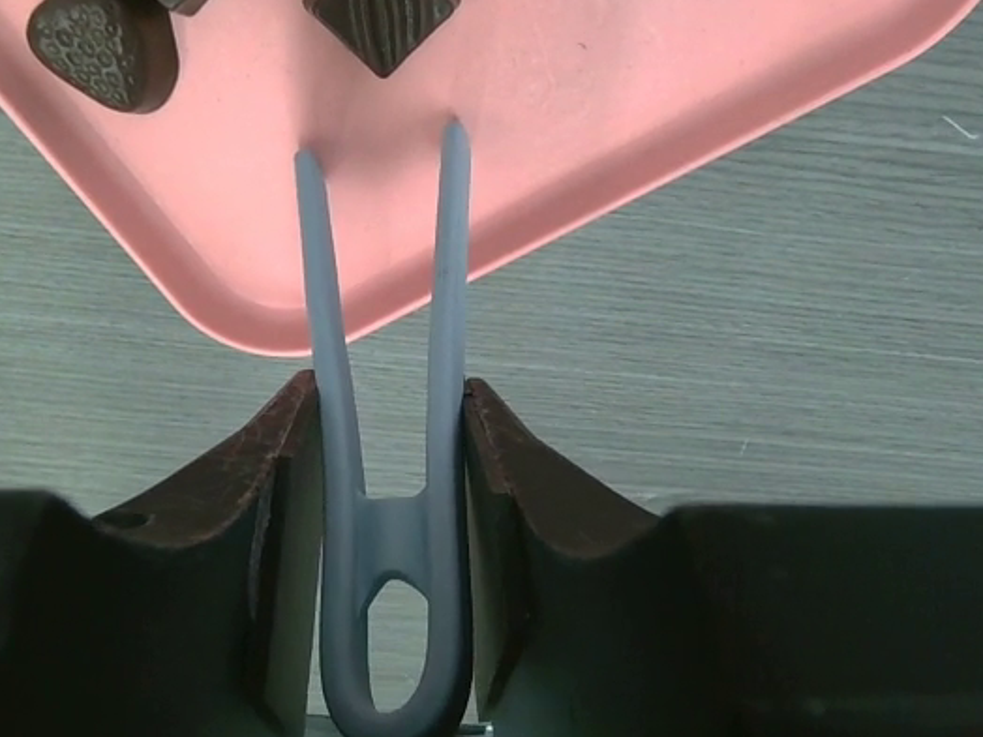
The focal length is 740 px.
Do you know how far the fingertips are from the chocolate @ (98,30)? Reply in plain English.
The chocolate @ (98,30) lies roughly 10 cm from the fingertips.
Quick one: lateral offset from the jaws to the pink tray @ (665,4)? Reply in plain English.
Relative to the jaws, the side-to-side position of the pink tray is 6 cm to the right.
How far must you still advance to be level with the pink tray? Reply in plain English.
Only counting the approach direction, the pink tray is forward of the fingertip plane by 8 cm.
